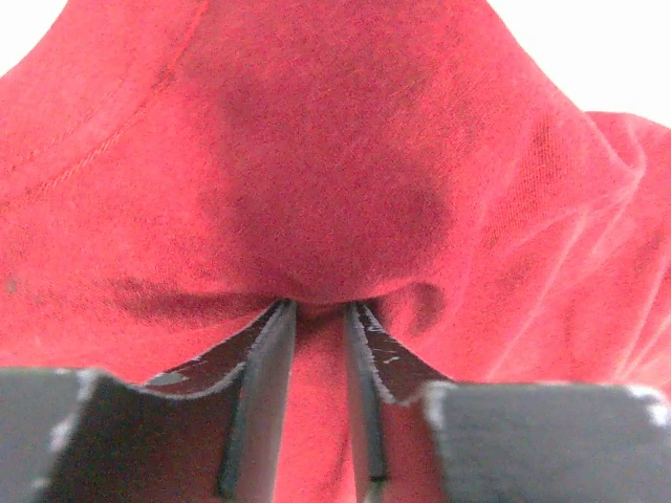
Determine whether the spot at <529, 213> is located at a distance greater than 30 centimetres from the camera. No.
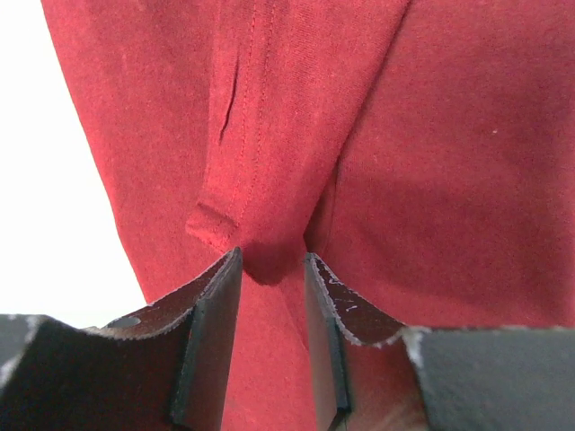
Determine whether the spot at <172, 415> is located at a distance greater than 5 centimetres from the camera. Yes.
